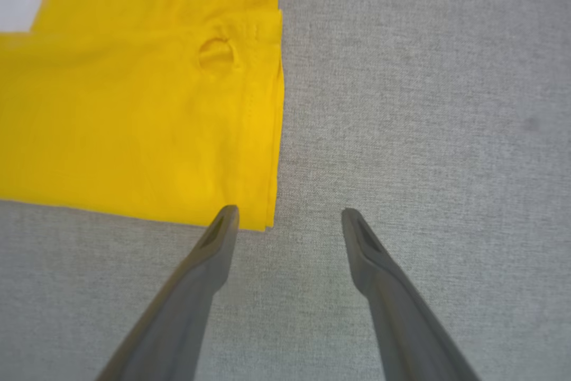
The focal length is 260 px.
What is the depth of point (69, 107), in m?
0.133
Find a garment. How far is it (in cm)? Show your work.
Location: (103, 122)
Endpoints: (110, 34), (110, 212)
Span in pixels = 212 - 34 = 178 px
Actual span ≈ 9.3 cm
Depth = focal length × actual span / span in pixels = 260 × 9.3 / 178 = 13.6 cm
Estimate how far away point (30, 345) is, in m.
0.149
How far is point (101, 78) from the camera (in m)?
0.133
